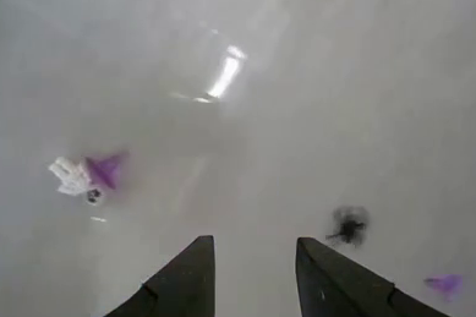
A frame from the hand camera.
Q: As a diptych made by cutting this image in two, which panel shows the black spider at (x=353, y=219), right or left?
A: Right.
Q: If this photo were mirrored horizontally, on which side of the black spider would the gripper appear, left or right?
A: Right.
